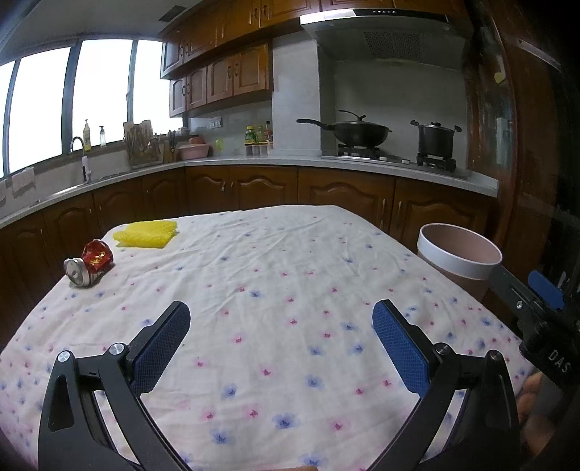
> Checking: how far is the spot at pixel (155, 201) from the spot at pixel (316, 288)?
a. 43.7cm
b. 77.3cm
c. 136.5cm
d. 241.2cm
c
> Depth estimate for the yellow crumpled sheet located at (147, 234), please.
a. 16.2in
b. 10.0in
a
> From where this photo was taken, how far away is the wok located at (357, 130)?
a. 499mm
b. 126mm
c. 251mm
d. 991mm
d
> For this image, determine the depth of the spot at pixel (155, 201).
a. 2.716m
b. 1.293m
b
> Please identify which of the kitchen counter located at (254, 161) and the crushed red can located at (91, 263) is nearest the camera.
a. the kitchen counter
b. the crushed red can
b
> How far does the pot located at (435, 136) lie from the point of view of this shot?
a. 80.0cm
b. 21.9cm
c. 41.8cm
a
